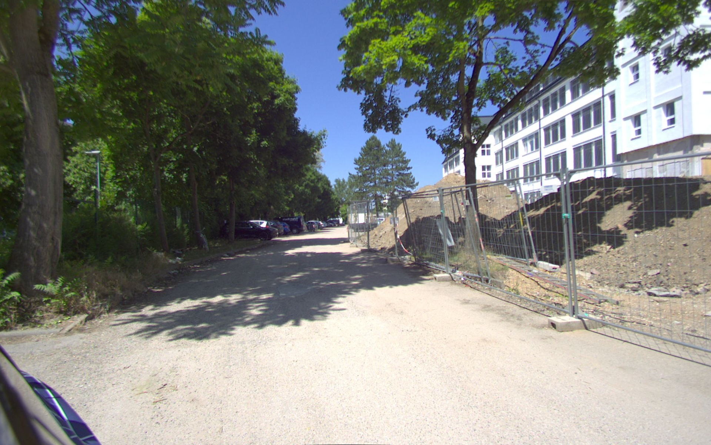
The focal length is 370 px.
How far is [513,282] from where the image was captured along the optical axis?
7292mm

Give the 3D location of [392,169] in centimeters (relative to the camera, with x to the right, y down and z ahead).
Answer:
(792, -935, 6922)

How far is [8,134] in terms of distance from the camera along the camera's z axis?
602cm

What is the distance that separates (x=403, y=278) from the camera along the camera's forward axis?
28.1 ft

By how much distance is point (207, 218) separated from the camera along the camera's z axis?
27.0 metres

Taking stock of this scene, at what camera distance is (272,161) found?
19564 millimetres

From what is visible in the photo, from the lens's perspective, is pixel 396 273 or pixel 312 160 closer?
pixel 396 273

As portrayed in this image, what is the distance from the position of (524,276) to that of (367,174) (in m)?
64.5

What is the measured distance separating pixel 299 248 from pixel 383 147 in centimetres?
5889

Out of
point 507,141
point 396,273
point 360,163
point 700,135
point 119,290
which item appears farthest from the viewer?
point 360,163

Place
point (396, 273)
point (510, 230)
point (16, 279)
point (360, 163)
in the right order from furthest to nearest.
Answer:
1. point (360, 163)
2. point (510, 230)
3. point (396, 273)
4. point (16, 279)

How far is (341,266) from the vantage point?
11098 millimetres

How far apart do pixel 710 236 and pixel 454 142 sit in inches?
305

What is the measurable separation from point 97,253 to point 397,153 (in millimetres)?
64584

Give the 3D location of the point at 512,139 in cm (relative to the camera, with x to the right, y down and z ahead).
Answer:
(2614, -1276, 5952)

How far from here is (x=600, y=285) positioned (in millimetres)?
7184

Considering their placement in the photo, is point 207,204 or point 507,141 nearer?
point 207,204

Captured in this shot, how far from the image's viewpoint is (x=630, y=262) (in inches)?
321

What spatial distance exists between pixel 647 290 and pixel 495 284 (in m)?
2.96

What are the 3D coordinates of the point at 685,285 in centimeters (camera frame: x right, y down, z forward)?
(639, 119, 704)

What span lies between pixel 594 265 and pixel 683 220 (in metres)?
2.18

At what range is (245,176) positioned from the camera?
17658 mm

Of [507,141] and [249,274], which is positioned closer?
[249,274]
